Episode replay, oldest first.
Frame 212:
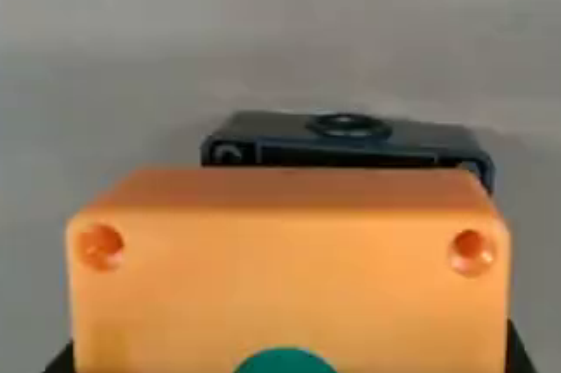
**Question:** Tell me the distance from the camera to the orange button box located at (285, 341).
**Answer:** 12 cm

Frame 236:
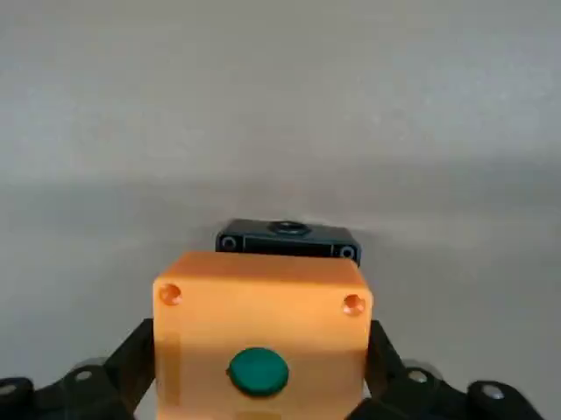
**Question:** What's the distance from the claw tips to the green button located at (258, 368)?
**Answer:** 4 cm

